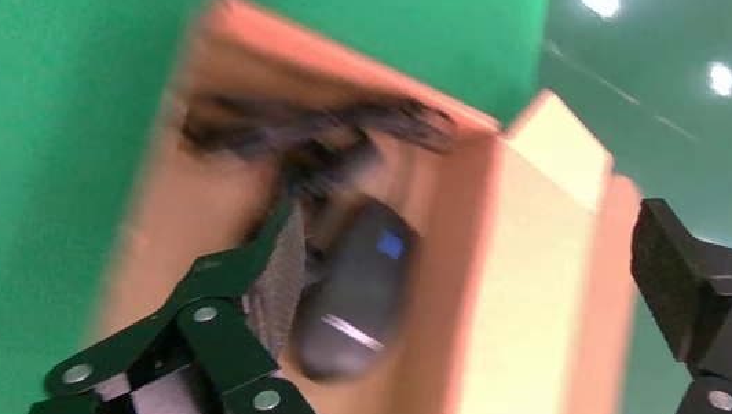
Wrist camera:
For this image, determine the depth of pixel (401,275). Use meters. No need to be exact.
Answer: ~0.38 meters.
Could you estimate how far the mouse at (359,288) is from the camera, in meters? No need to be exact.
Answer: ~0.36 meters.
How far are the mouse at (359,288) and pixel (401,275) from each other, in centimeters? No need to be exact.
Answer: ~3 centimeters.
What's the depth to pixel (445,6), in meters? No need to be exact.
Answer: ~0.42 meters.
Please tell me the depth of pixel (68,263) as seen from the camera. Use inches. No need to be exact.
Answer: ~12 inches.
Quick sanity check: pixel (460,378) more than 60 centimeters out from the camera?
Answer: No.
